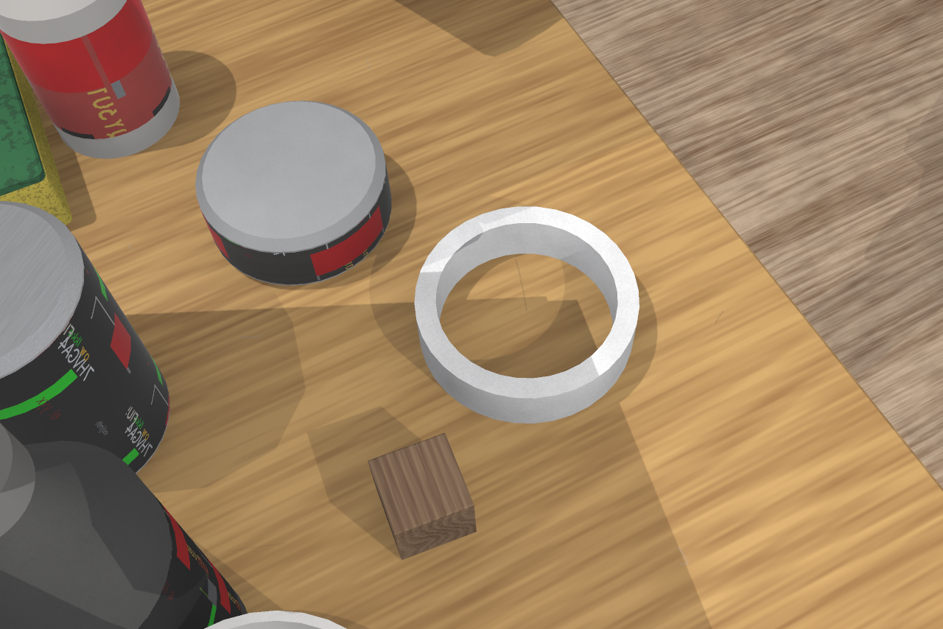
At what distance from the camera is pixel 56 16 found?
43.0 centimetres

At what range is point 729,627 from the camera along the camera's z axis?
0.383m

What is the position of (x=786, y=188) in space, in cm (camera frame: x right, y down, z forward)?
(46.9, -18.8, 153.7)

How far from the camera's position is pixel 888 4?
5.649 feet

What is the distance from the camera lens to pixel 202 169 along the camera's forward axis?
0.458 m

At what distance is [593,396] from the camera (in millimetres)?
425

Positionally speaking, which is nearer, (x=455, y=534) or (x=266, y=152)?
(x=455, y=534)

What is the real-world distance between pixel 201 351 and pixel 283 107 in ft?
0.387

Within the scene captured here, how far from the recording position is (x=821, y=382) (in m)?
0.433

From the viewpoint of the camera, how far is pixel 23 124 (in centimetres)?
46.9

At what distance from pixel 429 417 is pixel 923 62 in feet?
4.914

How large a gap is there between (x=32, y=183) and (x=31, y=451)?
23.1cm

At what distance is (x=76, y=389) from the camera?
357 millimetres

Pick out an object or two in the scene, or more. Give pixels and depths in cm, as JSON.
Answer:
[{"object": "can", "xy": [295, 192], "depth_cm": 44.9}]

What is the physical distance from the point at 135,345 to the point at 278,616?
13.9cm

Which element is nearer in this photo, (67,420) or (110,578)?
(110,578)

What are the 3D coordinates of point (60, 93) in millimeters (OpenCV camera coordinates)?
(-187, -100, 468)

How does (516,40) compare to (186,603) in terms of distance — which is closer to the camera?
(186,603)
